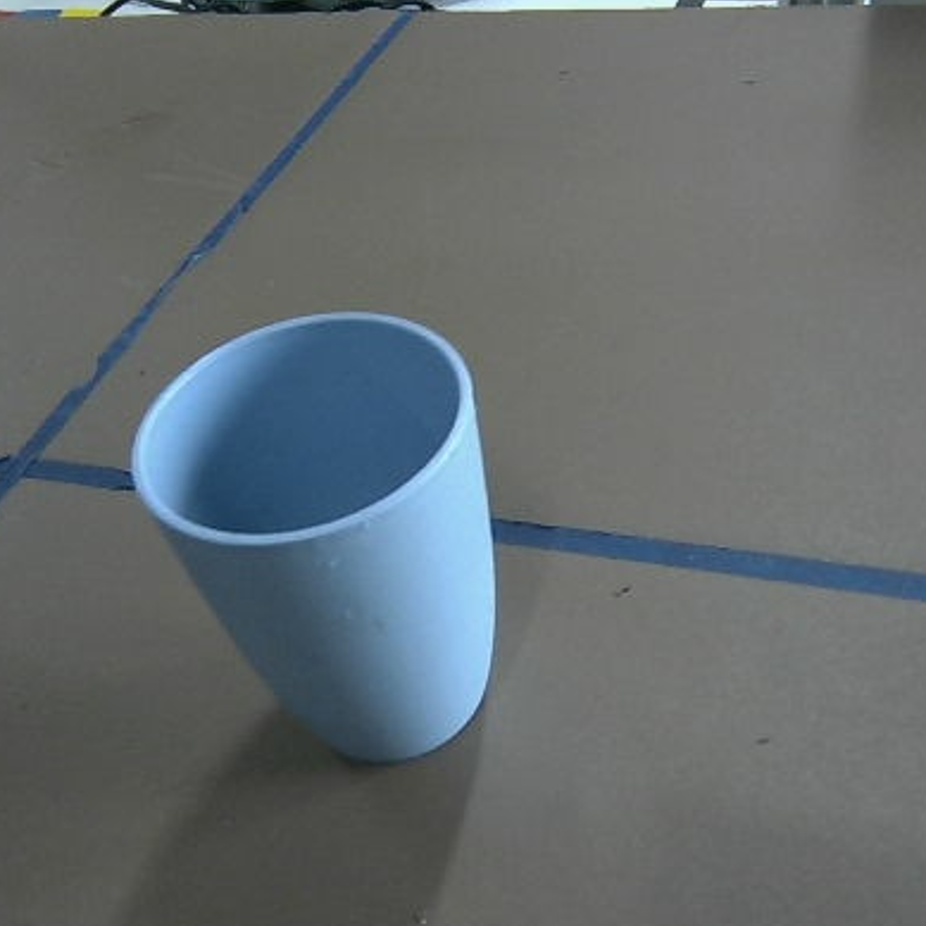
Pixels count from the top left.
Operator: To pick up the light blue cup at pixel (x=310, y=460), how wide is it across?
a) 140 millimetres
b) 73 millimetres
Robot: b) 73 millimetres
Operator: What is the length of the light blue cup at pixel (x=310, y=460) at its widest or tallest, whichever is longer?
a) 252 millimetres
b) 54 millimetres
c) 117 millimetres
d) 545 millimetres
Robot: c) 117 millimetres
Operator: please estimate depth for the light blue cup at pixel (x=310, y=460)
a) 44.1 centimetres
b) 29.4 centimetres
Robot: b) 29.4 centimetres
